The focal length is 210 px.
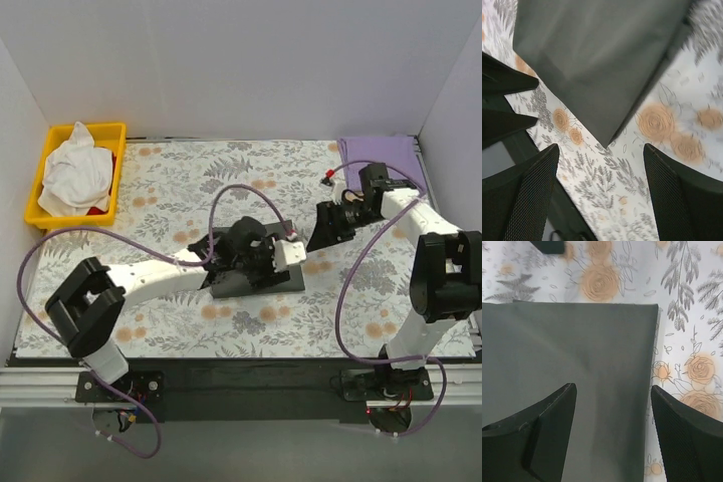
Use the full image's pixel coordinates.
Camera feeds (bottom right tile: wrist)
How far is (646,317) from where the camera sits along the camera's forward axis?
0.724 ft

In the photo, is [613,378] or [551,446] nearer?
[551,446]

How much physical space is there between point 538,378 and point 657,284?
17.1 centimetres

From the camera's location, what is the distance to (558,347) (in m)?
0.243

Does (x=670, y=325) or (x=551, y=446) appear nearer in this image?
(x=551, y=446)

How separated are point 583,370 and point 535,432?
0.531 feet

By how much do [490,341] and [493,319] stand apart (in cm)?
2.8

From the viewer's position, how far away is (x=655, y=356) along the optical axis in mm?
219

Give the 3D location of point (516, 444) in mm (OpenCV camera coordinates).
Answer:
(-25, 24, 63)

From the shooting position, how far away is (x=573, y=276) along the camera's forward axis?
242 mm

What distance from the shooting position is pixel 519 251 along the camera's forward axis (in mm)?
260

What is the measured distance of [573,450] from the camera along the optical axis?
24.2 centimetres

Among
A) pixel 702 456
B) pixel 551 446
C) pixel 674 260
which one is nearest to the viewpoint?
pixel 702 456

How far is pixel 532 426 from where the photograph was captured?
77mm

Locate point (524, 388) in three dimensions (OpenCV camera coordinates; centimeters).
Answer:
(-9.4, 3.2, 25.9)

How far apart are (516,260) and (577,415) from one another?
7.92 inches

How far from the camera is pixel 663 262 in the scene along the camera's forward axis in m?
0.216

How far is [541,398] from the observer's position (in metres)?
0.252

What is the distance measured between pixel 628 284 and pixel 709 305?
3.41 inches

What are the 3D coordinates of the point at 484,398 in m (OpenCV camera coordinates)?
(-0.149, 0.047, 0.274)

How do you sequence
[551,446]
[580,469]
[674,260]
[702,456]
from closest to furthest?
1. [702,456]
2. [551,446]
3. [674,260]
4. [580,469]

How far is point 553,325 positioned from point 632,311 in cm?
9.1

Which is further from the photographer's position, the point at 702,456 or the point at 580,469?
the point at 580,469
